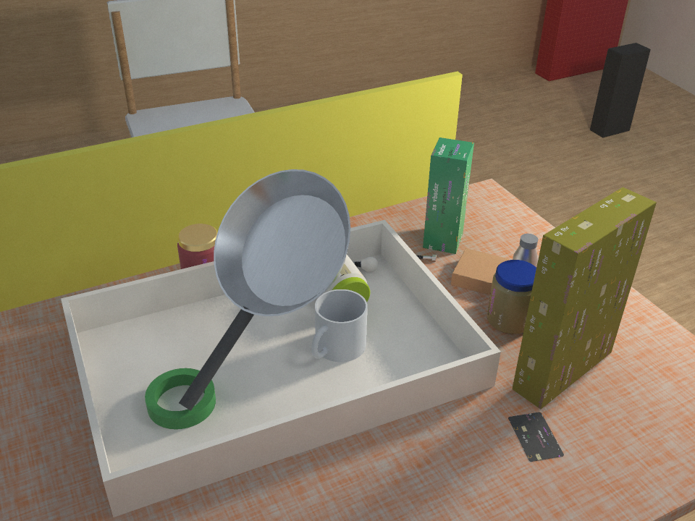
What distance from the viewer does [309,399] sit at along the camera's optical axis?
3.859 ft

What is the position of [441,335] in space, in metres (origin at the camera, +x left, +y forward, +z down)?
(-0.161, 1.299, 0.129)

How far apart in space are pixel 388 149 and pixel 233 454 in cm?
93.6

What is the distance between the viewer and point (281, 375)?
1217 mm

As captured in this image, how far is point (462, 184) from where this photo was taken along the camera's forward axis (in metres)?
1.40

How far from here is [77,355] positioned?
114.6cm

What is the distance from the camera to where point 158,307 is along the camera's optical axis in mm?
1336

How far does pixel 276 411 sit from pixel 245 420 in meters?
0.05

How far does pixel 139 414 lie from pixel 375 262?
51.5cm

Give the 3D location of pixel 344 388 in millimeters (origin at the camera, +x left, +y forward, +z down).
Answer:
(4, 1196, 203)

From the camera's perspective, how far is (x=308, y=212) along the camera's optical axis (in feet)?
3.97

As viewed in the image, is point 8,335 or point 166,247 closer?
point 8,335

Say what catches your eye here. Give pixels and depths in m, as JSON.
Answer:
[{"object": "bulb", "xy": [368, 264], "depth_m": 1.421}, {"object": "card", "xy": [536, 436], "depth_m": 1.125}]

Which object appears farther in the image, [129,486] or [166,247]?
[166,247]

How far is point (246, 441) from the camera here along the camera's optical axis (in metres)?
1.03

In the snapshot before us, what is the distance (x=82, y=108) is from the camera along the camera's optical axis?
3467mm

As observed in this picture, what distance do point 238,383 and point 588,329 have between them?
1.805 ft

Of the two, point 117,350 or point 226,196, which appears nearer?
point 117,350
